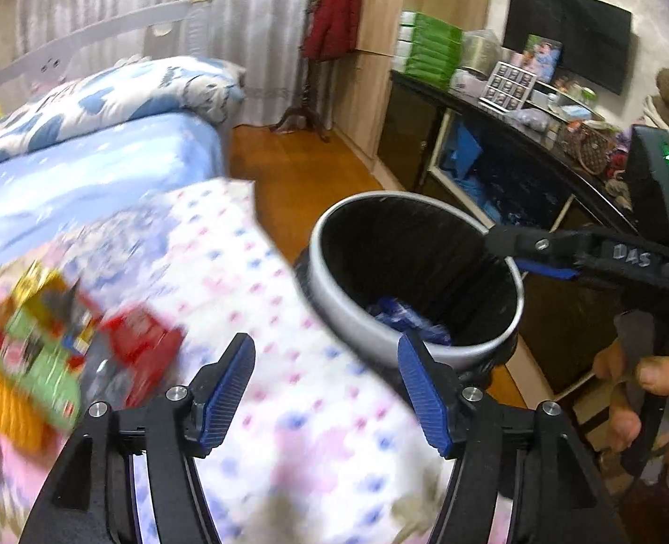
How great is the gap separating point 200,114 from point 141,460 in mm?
814

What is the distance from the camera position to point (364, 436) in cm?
16.4

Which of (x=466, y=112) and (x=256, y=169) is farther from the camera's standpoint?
(x=256, y=169)

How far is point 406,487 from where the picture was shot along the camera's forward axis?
14.1cm

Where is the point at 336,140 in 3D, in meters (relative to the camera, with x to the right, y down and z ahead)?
(0.018, -0.978, 2.004)

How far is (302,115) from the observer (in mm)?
1966

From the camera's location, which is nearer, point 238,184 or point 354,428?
point 354,428

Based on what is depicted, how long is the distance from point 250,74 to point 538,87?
1.89 meters

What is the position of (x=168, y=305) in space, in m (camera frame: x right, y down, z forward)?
(-0.133, 0.028, 0.205)

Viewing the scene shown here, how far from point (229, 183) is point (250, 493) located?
1.119 feet

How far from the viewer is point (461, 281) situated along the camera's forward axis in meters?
0.32

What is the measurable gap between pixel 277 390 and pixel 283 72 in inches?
90.14

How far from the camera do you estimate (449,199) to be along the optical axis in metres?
1.05

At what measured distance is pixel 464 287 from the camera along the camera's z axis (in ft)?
1.03

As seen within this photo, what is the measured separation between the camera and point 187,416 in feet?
0.22

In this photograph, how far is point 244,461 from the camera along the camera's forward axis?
14.1cm

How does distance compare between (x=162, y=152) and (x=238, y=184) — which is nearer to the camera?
(x=238, y=184)

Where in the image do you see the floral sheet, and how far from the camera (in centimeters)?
[300,425], 16.4 centimeters
